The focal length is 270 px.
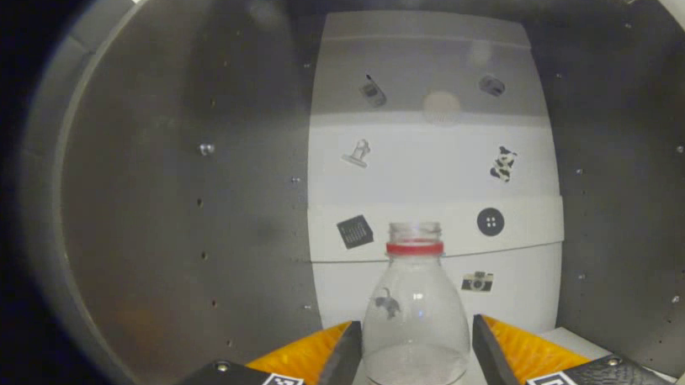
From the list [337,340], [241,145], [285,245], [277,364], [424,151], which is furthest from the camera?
[424,151]

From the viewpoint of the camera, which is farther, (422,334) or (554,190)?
(554,190)

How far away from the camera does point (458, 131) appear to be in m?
0.34

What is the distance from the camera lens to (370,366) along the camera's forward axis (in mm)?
117

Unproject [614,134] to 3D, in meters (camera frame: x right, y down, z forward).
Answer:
(0.294, -0.075, 0.175)

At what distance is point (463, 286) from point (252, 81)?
36.0 cm

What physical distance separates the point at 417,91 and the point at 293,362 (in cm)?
38.2

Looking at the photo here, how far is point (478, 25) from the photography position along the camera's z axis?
34.9cm

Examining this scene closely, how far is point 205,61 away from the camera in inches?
5.27

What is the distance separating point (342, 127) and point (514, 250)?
31.0 centimetres

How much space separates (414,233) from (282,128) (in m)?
0.20

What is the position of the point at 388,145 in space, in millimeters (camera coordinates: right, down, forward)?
(60, -72, 349)

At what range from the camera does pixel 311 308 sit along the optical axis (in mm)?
317

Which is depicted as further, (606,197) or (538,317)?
(538,317)

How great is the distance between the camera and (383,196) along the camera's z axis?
1.119 ft

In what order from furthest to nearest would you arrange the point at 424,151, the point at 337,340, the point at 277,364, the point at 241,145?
the point at 424,151, the point at 241,145, the point at 337,340, the point at 277,364

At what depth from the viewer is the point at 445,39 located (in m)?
0.36

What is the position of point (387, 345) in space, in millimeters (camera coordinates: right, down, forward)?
(16, 86, 112)

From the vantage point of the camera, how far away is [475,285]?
1.017ft

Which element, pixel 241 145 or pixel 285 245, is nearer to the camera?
pixel 241 145

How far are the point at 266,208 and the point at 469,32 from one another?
1.458 ft

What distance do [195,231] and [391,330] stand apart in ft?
0.39

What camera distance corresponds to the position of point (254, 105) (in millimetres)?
210
